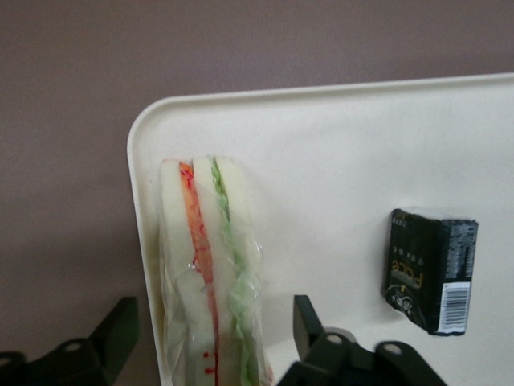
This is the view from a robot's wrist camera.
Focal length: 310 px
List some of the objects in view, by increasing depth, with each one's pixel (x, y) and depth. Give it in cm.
wrapped sandwich: [210, 265]; 16.8 cm
black packaged box: [429, 272]; 19.3 cm
white tray: [325, 169]; 22.5 cm

